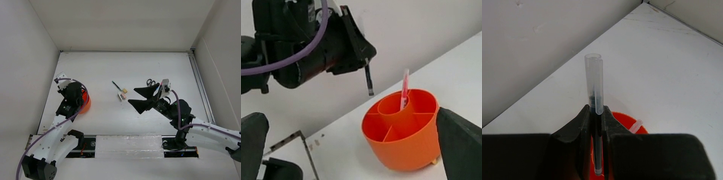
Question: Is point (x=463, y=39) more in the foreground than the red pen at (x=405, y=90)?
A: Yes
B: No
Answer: B: No

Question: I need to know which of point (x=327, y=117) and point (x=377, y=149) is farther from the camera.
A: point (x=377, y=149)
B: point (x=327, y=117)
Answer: B: point (x=327, y=117)

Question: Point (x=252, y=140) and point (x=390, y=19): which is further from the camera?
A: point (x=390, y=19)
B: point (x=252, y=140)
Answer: A: point (x=390, y=19)

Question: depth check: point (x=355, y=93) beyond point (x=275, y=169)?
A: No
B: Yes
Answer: B: Yes

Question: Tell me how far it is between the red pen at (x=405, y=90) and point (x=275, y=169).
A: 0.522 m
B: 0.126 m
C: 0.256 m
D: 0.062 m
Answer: C: 0.256 m

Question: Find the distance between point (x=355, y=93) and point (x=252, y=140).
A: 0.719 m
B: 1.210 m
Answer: A: 0.719 m

